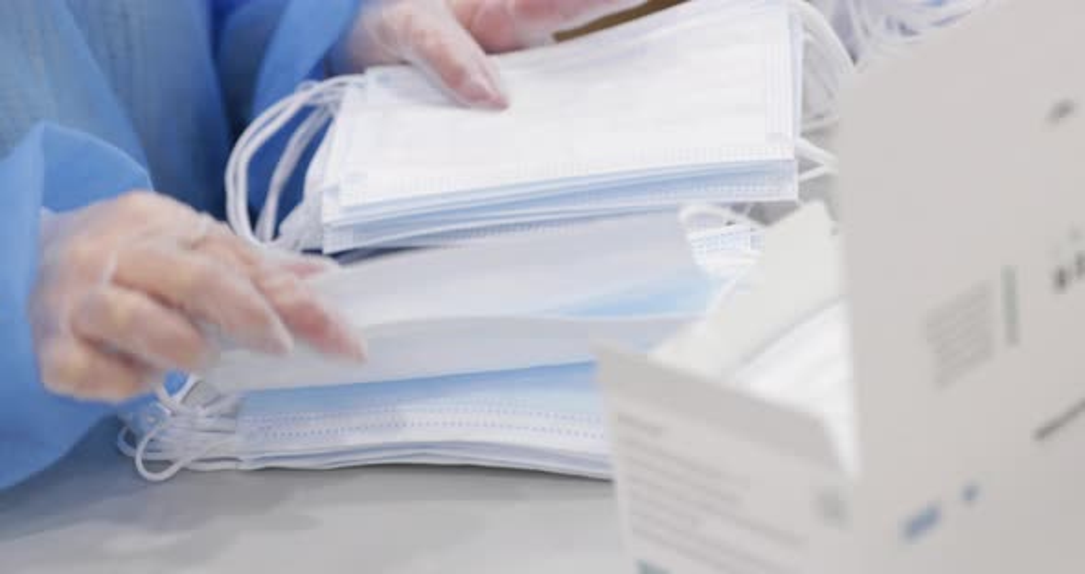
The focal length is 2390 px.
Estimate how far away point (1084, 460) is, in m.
0.72
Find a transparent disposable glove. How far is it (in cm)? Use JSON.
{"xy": [164, 298], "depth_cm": 84.3}
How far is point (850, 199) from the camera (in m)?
0.61
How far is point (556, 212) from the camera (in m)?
0.94
